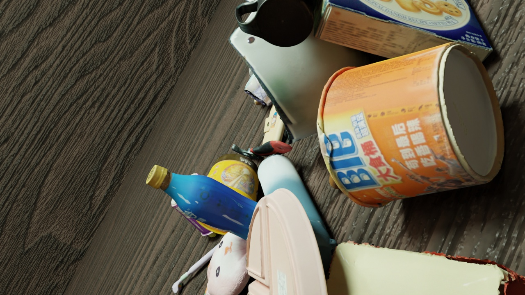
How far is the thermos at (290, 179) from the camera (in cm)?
53.2
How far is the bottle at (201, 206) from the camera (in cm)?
55.5
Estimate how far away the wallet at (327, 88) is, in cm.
47.0
